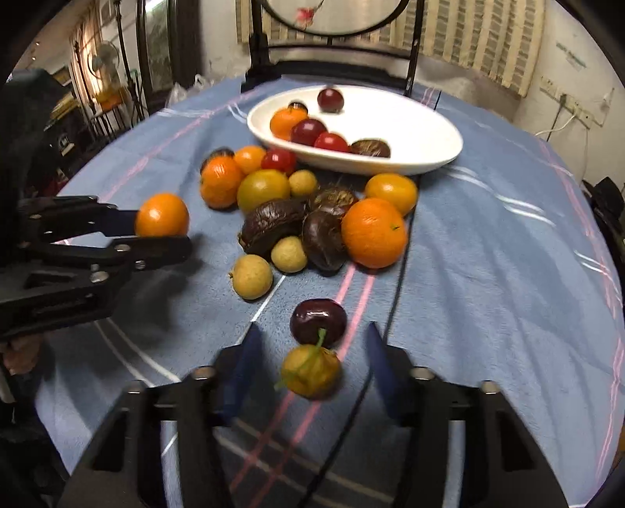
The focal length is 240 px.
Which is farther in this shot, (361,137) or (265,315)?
(361,137)

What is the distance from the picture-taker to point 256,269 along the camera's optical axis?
13.2 centimetres

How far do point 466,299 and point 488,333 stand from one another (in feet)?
0.094

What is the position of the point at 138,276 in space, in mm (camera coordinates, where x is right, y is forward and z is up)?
(-135, 150, -8)

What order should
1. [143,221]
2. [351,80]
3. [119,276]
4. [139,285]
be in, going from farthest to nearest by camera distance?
[351,80]
[139,285]
[143,221]
[119,276]

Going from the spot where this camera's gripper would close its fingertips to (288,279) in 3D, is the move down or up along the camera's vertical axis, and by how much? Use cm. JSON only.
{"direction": "up", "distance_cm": 2.8}

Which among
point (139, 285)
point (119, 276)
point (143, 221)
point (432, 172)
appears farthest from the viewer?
point (432, 172)

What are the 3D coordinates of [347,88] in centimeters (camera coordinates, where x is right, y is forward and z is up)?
(5.5, 30.9, 28.5)

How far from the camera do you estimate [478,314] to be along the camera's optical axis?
0.426 feet

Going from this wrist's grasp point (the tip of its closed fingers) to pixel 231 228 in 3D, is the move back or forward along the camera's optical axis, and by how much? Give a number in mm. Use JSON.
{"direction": "forward", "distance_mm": 46}

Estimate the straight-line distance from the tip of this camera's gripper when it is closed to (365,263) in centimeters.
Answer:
5.1

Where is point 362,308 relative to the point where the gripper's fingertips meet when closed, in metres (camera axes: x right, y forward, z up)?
(0.028, 0.011, 0.011)

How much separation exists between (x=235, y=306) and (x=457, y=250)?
0.162m

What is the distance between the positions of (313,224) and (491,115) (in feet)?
2.210

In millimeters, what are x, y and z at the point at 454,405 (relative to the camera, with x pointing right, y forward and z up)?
(47, 60, -47)

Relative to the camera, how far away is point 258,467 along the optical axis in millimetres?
85

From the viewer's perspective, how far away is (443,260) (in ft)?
0.512

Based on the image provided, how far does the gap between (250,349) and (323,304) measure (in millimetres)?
42

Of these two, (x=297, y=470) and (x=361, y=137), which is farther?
(x=361, y=137)

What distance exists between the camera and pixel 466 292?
0.140 m

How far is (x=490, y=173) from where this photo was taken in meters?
0.235

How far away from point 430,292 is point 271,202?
0.115m

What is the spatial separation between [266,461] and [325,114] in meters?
0.374

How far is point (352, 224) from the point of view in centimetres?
14.1

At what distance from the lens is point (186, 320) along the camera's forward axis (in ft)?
0.437

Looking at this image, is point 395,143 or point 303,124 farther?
point 395,143

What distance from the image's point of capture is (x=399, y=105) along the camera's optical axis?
0.951 feet
